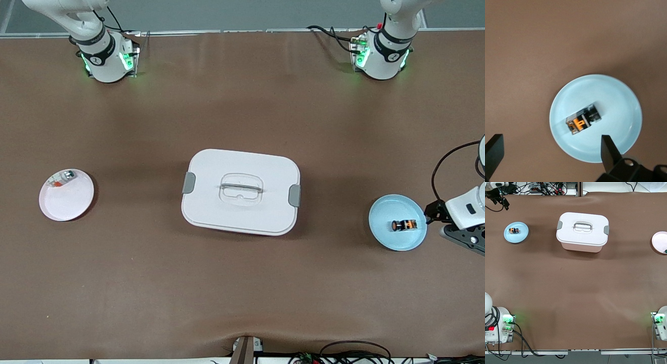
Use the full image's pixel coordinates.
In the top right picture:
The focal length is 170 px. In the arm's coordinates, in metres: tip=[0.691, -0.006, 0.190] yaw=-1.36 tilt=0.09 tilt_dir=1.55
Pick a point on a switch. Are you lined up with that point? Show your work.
Switch: pixel (583, 120)
Where the gripper would land: (565, 105)
Offset right in the image ≈ 0.034 m
Offset up in the image ≈ -0.024 m
Image right, in the arm's axes = (cos(yaw), sin(yaw)) = (cos(-1.36), sin(-1.36)) = (0.209, -0.978)
Image up, in the arm's axes = (-sin(yaw), cos(yaw)) = (0.978, 0.209)
Move = offset right × image right + offset up × image up = 0.034 × (0.209, -0.978) + (-0.024) × (0.978, 0.209) = (-0.016, -0.038) m
New position = tip + move = (0.691, -0.006) + (-0.016, -0.038) = (0.675, -0.044) m
Length of the move = √((-0.016)² + (-0.038)²) = 0.041 m
Lined up (within 0.02 m)? 0.041 ≥ 0.02, so no
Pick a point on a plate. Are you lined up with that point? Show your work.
Plate: pixel (615, 101)
Where the gripper would land: (565, 105)
Offset right in the image ≈ 0.101 m
Offset up in the image ≈ 0.008 m
Image right, in the arm's axes = (cos(yaw), sin(yaw)) = (cos(-1.36), sin(-1.36)) = (0.209, -0.978)
Image up, in the arm's axes = (-sin(yaw), cos(yaw)) = (0.978, 0.209)
Move = offset right × image right + offset up × image up = 0.101 × (0.209, -0.978) + 0.008 × (0.978, 0.209) = (0.029, -0.097) m
New position = tip + move = (0.691, -0.006) + (0.029, -0.097) = (0.720, -0.103) m
Length of the move = √(0.029² + (-0.097)²) = 0.101 m
Lined up (within 0.02 m)? 0.101 ≥ 0.02, so no
